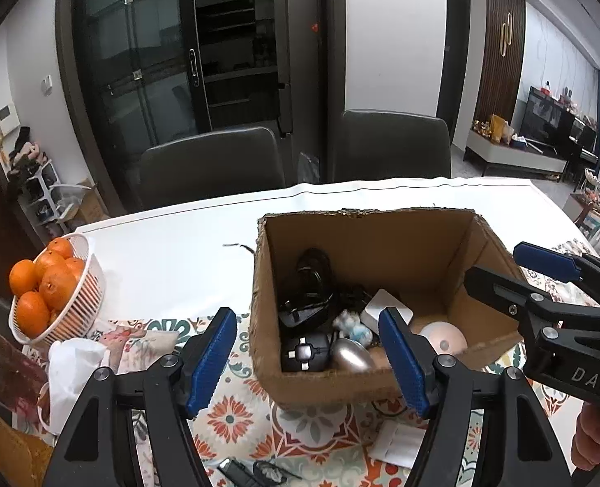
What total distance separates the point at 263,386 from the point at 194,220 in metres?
0.41

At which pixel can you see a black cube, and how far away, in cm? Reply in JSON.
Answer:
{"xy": [304, 351], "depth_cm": 24.5}

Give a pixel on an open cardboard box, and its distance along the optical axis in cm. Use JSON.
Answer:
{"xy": [368, 234], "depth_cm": 24.4}

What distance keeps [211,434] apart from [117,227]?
1.644 feet

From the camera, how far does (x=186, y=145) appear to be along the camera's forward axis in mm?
533

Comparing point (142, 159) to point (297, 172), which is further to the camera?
point (297, 172)

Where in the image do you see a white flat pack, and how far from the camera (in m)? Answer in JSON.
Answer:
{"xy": [397, 442], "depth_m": 0.189}

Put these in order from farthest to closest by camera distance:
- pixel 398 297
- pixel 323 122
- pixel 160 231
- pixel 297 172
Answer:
1. pixel 297 172
2. pixel 323 122
3. pixel 160 231
4. pixel 398 297

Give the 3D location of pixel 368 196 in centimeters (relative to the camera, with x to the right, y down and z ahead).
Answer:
(14.3, -9.8, 50.7)

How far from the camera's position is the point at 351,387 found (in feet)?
0.50

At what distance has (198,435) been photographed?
20.6cm

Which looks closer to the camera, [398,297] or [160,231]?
[398,297]

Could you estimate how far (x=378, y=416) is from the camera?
0.22 meters

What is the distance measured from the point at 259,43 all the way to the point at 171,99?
2.11 meters

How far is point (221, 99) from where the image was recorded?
2.65 metres

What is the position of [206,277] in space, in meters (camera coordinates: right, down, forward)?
(-0.147, 0.053, 0.374)

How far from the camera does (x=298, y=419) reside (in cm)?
22.4

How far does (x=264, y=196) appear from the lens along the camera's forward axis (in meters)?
0.52

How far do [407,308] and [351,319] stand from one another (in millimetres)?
72

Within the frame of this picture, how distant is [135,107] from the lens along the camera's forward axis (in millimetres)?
1051
